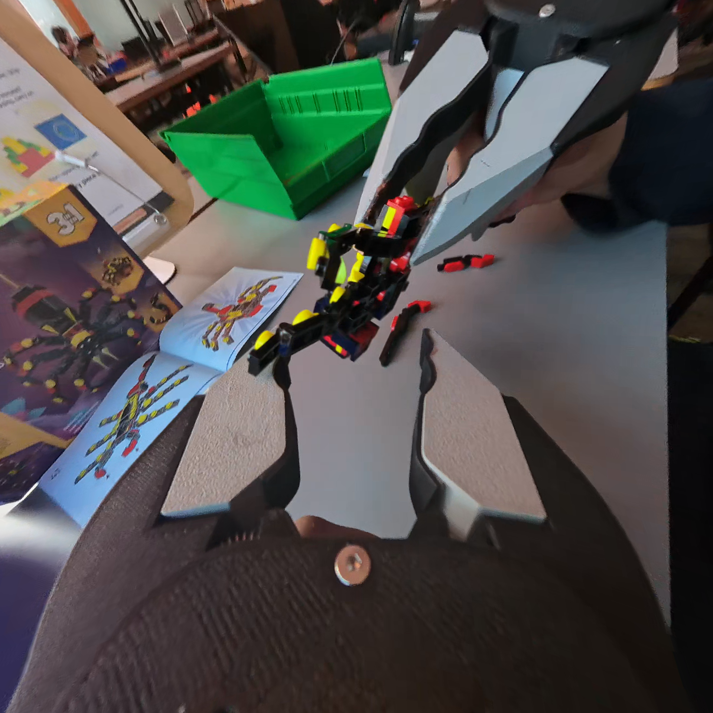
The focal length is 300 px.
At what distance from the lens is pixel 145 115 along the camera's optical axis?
4.854 ft

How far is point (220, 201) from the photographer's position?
509 millimetres

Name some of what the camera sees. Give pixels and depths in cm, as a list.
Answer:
- half-built model (348,293): 11.0 cm
- open instruction booklet (161,386): 25.0 cm
- green bin (293,143): 56.5 cm

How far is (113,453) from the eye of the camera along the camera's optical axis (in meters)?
0.227

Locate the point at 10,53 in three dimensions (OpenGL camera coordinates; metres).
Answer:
(-0.310, 0.272, -0.268)

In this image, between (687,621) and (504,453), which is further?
(687,621)

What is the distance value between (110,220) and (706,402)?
58.0cm

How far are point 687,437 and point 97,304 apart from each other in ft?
1.638

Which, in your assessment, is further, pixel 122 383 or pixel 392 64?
pixel 392 64

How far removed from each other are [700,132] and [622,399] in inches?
7.08

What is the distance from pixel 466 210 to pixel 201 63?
85.55 inches

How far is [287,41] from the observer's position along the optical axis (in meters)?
0.713

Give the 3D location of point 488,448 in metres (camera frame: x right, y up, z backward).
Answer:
(0.033, -0.023, -0.075)

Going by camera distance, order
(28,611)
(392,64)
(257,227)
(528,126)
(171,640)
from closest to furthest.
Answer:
(171,640), (528,126), (28,611), (257,227), (392,64)

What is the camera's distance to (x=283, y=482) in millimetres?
71

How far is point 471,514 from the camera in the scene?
6.2 centimetres

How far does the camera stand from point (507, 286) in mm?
237

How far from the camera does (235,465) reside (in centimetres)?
7.0
